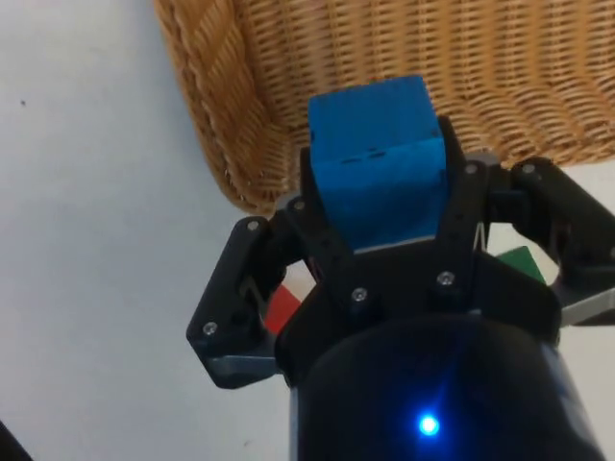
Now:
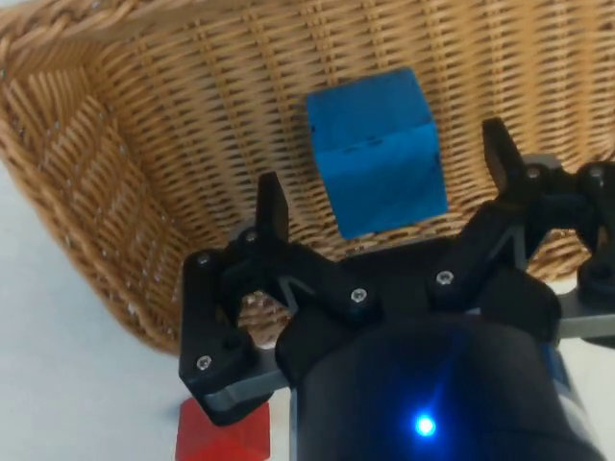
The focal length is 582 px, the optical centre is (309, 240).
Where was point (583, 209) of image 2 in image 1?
moved
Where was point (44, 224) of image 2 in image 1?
[168, 53]
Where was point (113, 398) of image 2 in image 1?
[164, 287]
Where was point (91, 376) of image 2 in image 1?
[148, 261]
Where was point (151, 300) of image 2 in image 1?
[238, 153]
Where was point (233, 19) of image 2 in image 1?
out of view
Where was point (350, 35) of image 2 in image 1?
out of view
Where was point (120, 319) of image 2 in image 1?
[213, 163]
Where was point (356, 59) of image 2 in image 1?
out of view
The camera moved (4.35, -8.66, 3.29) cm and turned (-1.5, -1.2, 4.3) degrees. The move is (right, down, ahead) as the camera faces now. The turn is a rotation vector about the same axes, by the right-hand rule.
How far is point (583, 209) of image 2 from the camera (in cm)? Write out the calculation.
Match in image 1: it moved, so can't triangulate
Depth by eye ≈ 16.9 cm
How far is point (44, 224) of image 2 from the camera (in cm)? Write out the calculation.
Match in image 1: (168, 53)
Lens distortion: small
Corrected for the turn = (168, 53) rotated by (1.5, 1.2, -4.3) degrees = (165, 48)
Shift in y = 48 − 224 = -176 px
Pixels from centre = 48 − 240 = -192 px
Depth = (focal length × move down − pixels from centre × move ahead) ÷ shift = (582 × (-8.66) − (-192) × 3.29) ÷ (-176) = (-5040.12 − (-631.68)) ÷ (-176) = -4408.44 ÷ (-176) = 25.0 cm
